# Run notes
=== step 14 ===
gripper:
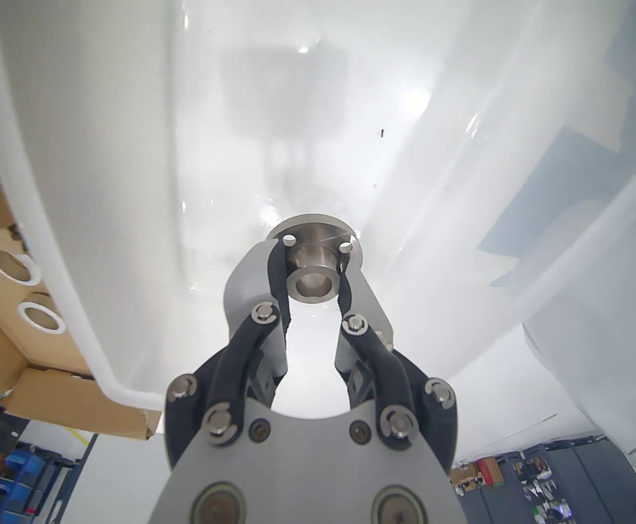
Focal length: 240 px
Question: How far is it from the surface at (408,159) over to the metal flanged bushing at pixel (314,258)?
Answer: 9.3 centimetres

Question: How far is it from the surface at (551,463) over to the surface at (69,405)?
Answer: 593.9 centimetres

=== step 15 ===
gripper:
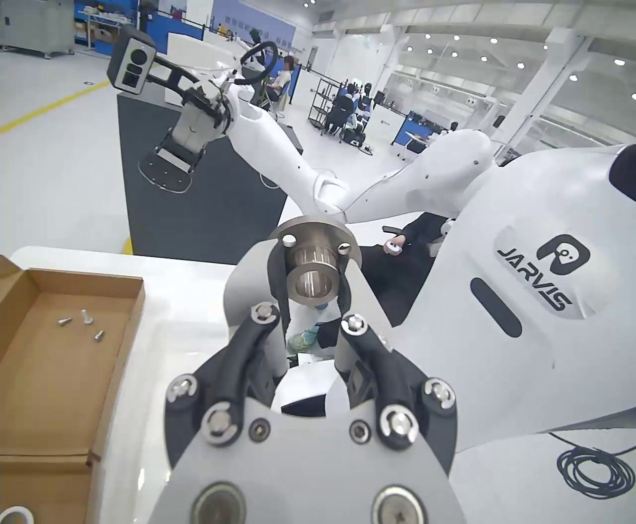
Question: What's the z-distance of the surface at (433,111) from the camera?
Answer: 596.0 centimetres

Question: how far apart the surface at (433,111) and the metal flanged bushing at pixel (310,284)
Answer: 778.0 centimetres

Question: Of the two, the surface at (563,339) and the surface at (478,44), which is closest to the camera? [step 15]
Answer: The surface at (563,339)

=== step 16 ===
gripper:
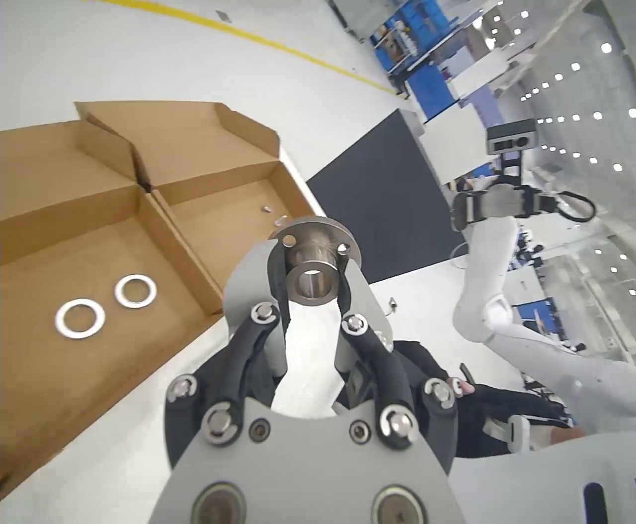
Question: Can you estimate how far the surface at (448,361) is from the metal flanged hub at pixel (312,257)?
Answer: 332.5 centimetres

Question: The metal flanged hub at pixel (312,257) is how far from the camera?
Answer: 11.5 centimetres

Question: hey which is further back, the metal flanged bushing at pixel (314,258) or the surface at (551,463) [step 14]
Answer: The surface at (551,463)

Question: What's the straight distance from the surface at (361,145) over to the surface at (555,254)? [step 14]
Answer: 22.8 centimetres

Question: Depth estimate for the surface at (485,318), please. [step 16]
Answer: 54.1 centimetres

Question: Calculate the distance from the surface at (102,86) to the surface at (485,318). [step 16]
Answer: 182.4 centimetres

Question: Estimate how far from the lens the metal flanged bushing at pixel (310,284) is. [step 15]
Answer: 13.4 centimetres

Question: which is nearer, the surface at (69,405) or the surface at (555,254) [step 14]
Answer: The surface at (555,254)

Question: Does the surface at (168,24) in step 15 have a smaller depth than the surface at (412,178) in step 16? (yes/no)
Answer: No

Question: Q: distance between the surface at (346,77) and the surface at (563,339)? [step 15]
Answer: 783.2 centimetres

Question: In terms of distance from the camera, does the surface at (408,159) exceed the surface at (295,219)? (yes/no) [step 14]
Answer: Yes

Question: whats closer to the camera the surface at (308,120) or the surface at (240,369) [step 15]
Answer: The surface at (240,369)

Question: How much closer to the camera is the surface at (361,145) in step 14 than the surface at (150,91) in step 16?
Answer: 109.2 centimetres

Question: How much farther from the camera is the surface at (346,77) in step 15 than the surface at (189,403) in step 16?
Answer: 603.3 centimetres

